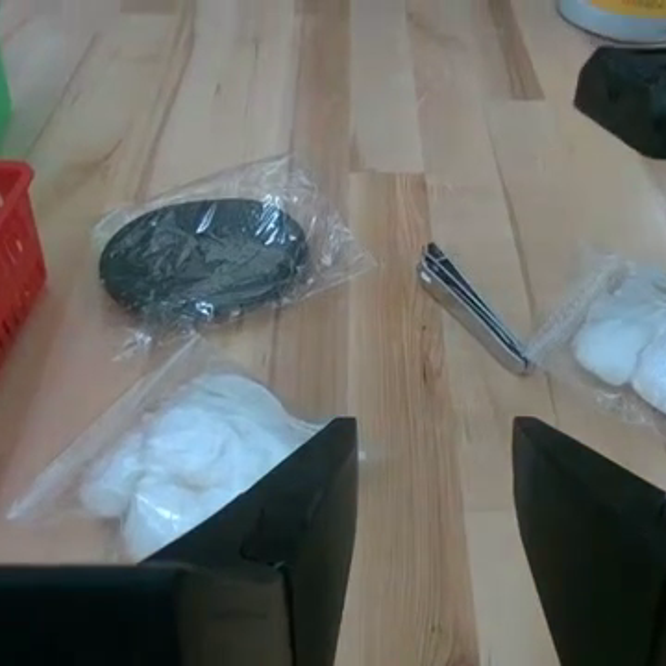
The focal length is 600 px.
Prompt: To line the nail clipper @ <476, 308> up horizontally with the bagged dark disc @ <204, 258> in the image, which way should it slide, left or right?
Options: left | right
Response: left

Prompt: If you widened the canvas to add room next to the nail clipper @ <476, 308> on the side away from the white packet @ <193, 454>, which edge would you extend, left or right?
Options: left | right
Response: right

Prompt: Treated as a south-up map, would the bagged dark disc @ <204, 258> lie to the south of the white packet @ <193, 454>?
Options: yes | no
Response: yes

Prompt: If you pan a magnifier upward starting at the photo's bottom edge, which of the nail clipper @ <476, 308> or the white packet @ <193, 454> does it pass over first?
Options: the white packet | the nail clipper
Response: the white packet

